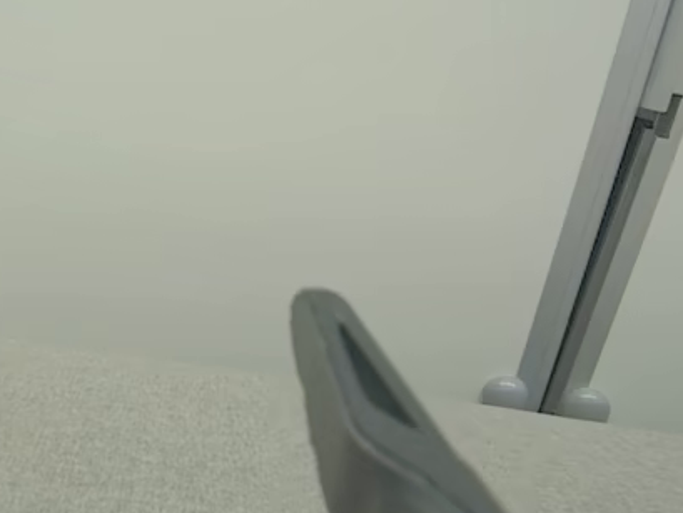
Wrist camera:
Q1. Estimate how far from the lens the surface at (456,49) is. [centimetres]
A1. 68.7 centimetres

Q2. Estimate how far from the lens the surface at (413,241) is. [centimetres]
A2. 74.7 centimetres

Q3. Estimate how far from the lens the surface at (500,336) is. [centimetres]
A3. 78.7 centimetres

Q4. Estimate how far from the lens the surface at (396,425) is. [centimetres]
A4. 8.5 centimetres

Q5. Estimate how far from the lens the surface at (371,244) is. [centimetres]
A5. 74.5 centimetres

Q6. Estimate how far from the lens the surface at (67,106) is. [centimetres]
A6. 68.1 centimetres

